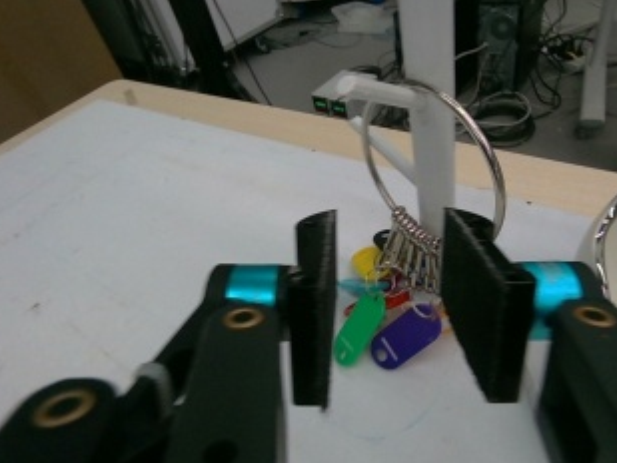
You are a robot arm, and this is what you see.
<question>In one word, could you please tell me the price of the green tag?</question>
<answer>Unknown</answer>
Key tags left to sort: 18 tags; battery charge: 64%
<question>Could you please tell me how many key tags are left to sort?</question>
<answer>18 tags</answer>
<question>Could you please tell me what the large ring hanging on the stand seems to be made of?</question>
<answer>Shiny, silvery metal</answer>
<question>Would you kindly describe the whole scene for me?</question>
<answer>A black gripper with bright blue bands reaches over a white tabletop with a pale wooden edge. Between its jaws, a large metal ring holding colourful tags hangs from a white stand. Cables and some equipment can be seen on the grey floor behind the table.</answer>
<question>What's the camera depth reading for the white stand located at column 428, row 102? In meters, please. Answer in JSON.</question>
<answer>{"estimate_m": 0.177}</answer>
